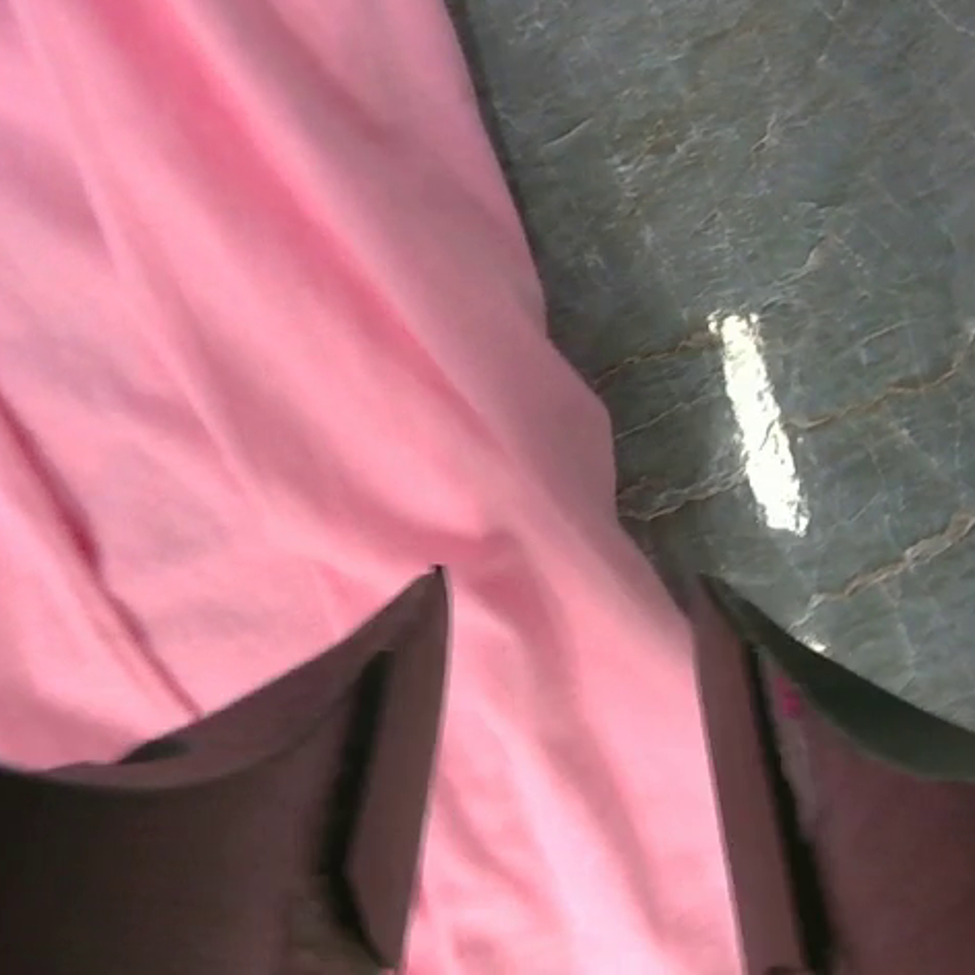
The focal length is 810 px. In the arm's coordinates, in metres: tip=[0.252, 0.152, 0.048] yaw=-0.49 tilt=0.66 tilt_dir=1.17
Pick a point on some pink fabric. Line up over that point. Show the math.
Pink fabric: pixel (246, 381)
Spot straight below the gripper: (579, 552)
Error right in the picture ~ -0.066 m
Error up in the picture ~ 0.037 m
Picture right, in the arm's axes = (cos(yaw), sin(yaw)) = (cos(-0.49), sin(-0.49)) = (0.882, -0.471)
Picture up, in the arm's axes = (-sin(yaw), cos(yaw)) = (0.471, 0.882)
Move = error right * picture right + error up * picture up = -0.066 * (0.882, -0.471) + 0.037 * (0.471, 0.882) = (-0.041, 0.064) m
Goal = tip + move = (0.252, 0.152) + (-0.041, 0.064) = (0.211, 0.216) m
Length of the move = sqrt((-0.041)**2 + 0.064**2) = 0.076 m
Lined up to begin with (within 0.02 m)? 0.076 >= 0.02, so no
